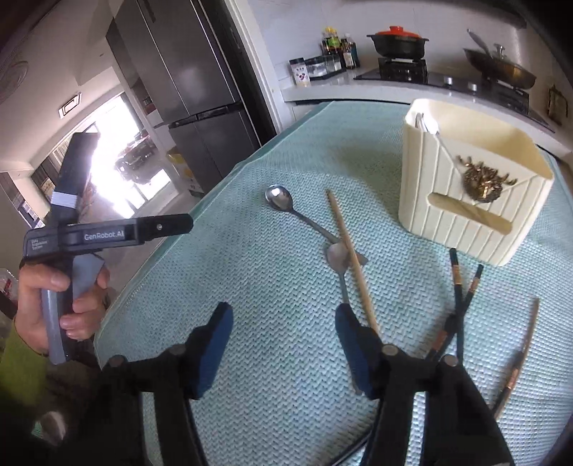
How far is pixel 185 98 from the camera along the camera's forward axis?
88.6 cm

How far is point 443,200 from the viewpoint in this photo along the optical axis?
16.5 centimetres

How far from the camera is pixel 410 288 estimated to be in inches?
7.47

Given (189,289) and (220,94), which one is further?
(220,94)

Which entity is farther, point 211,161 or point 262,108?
point 211,161

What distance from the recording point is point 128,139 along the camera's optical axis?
334.0cm

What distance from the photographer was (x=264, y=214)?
1.054 feet

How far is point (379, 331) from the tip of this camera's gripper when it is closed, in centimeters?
10.4

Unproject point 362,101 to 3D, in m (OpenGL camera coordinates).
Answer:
(0.242, 0.445, -0.531)

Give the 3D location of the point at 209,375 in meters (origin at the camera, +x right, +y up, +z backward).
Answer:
(-0.031, -0.054, -0.079)

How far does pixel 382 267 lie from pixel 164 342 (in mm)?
273

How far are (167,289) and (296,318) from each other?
0.199 metres

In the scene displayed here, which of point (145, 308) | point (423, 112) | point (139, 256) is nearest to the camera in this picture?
point (423, 112)

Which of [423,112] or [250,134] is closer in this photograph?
[423,112]

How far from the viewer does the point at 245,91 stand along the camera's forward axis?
68.3cm

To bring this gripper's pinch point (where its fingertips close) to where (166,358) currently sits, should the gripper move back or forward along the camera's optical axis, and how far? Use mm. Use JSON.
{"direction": "back", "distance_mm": 58}

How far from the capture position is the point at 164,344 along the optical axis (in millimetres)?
227

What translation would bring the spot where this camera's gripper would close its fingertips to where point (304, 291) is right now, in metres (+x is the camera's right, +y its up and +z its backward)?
(0.021, -0.009, -0.096)

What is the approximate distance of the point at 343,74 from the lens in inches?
27.32

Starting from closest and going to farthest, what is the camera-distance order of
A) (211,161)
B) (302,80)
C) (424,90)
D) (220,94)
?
1. (424,90)
2. (302,80)
3. (220,94)
4. (211,161)

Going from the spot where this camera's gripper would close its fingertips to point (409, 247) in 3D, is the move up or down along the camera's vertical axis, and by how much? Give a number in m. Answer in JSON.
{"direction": "up", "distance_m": 0.037}

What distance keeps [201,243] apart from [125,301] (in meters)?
0.173

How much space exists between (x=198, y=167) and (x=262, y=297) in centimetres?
146.3

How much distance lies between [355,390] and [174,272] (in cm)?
28.6

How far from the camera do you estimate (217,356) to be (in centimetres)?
9.2

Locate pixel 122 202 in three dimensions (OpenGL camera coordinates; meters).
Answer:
(-2.559, 0.728, -2.771)

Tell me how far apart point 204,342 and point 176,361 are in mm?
16
